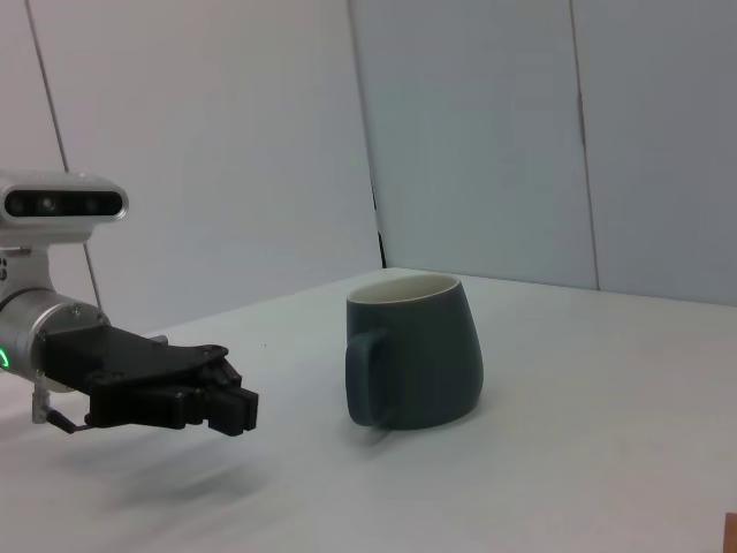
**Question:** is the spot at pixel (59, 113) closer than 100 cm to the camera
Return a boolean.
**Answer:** True

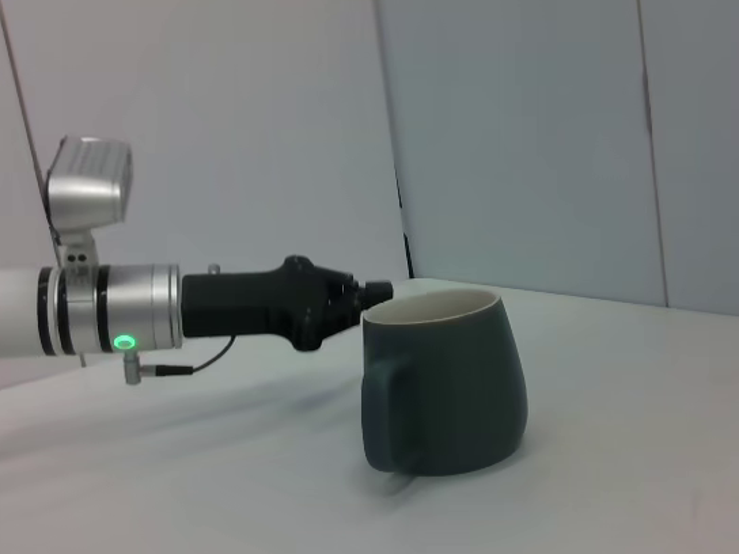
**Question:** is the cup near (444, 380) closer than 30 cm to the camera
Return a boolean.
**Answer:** False

